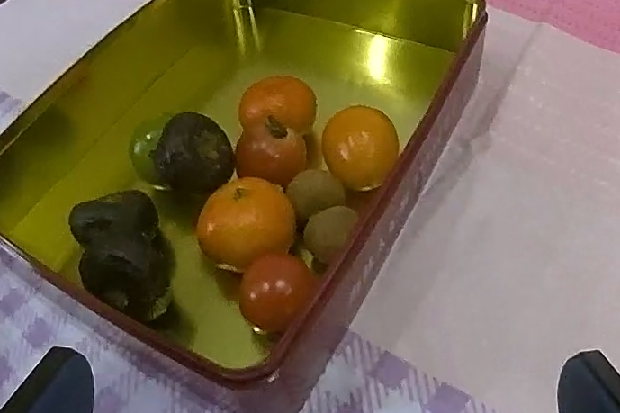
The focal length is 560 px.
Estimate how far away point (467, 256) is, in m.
0.23
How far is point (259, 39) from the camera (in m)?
0.34
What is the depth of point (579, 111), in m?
0.29
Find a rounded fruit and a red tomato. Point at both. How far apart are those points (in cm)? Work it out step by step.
Rounded fruit: pixel (248, 220), depth ~ 21.4 cm
Red tomato: pixel (278, 286), depth ~ 20.1 cm
Gap across the image ~ 2.6 cm
Depth gap = 21.4 - 20.1 = 1.3 cm
Distance = sqrt(gap across the image**2 + depth gap**2) = sqrt(2.6**2 + 1.3**2) = 2.9 cm
